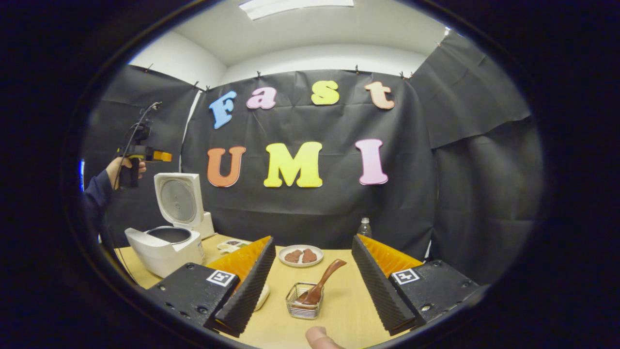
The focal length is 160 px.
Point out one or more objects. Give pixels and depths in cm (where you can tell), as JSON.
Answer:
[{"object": "holder", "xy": [303, 301]}, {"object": "spoon", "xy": [319, 286], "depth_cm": 27.9}, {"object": "table", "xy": [348, 305]}]

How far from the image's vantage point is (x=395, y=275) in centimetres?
6.4

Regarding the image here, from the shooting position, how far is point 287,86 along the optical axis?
913 millimetres

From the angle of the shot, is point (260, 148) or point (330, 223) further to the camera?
point (260, 148)

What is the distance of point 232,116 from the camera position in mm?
929

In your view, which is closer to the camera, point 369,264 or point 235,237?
point 369,264

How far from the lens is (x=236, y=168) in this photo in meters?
0.897

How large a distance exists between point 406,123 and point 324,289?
1055mm

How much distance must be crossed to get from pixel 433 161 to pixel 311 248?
915mm

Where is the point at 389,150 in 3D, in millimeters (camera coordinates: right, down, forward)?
(446, -176, 796)

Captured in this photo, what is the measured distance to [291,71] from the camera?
927mm

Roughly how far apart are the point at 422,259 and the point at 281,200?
108.1 cm

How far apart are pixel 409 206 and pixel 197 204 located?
1041 millimetres

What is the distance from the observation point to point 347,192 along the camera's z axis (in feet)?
2.682

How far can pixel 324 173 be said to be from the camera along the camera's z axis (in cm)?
85.5

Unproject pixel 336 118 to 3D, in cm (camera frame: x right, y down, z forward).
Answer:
(15.8, -41.1, 88.1)

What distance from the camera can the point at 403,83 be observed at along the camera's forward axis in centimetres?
80.6
